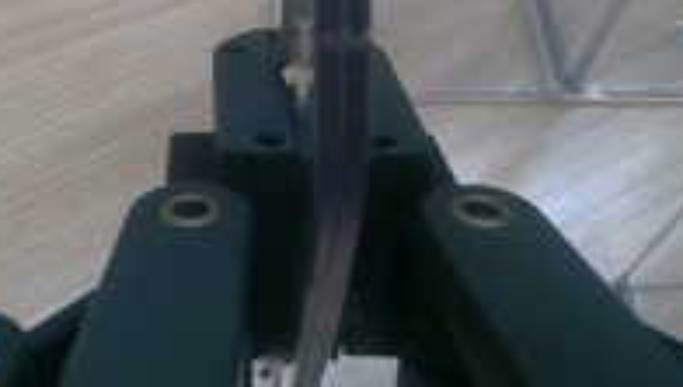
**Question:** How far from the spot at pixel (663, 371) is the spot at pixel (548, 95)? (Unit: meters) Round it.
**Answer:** 0.16 meters.

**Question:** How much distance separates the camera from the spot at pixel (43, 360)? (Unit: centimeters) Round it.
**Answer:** 7 centimeters.

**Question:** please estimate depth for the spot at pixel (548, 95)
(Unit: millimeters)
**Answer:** 218 millimeters.

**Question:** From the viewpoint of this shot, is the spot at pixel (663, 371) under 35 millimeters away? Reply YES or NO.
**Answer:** NO.

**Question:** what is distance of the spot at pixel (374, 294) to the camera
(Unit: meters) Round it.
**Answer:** 0.09 meters.

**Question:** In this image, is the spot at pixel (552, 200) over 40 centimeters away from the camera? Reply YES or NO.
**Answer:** NO.

